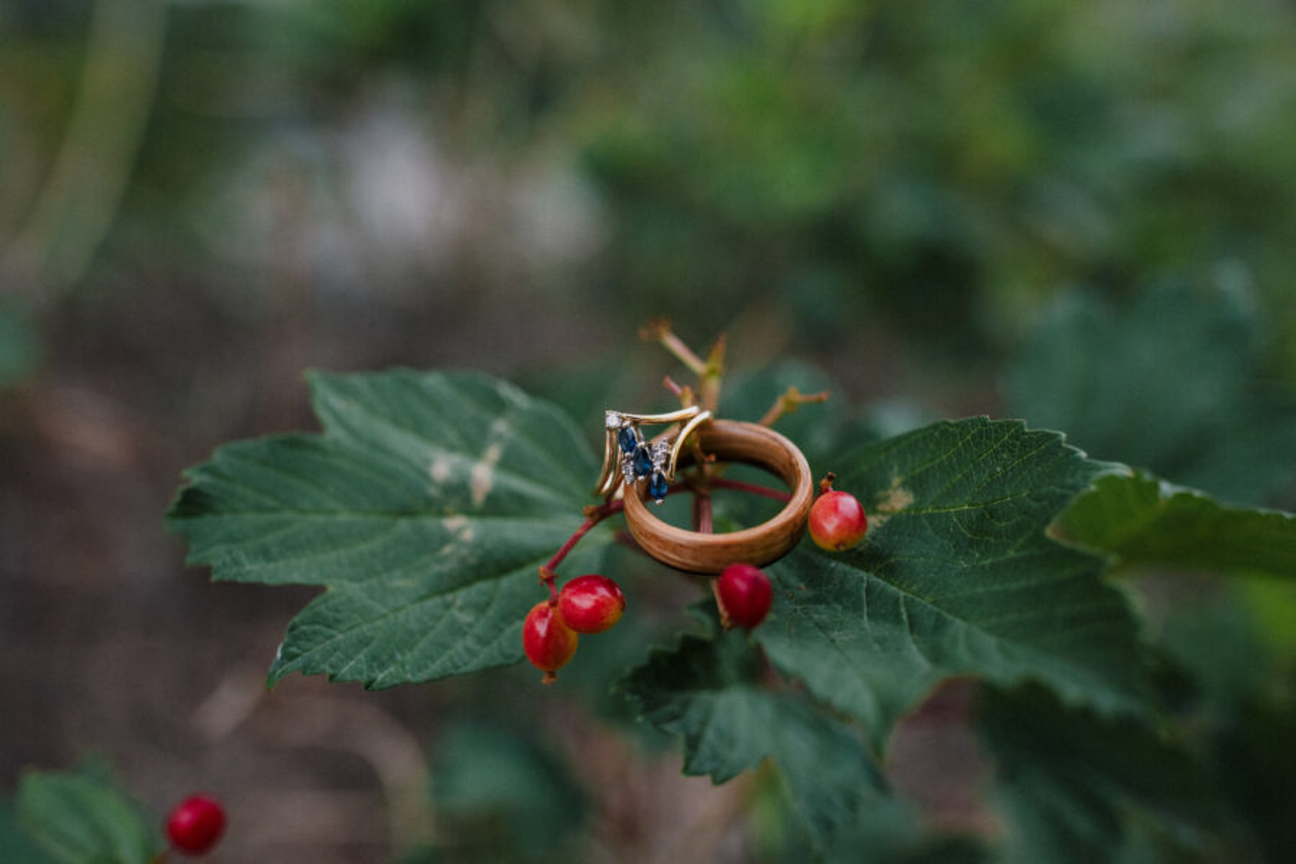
The pair of rings at (674, 455) is approximately 0.025 m in width.
The green leaf at (398, 522) is approximately 0.057 m in width.
The pair of rings at (674, 455) has a depth from the camera of 0.127 m.
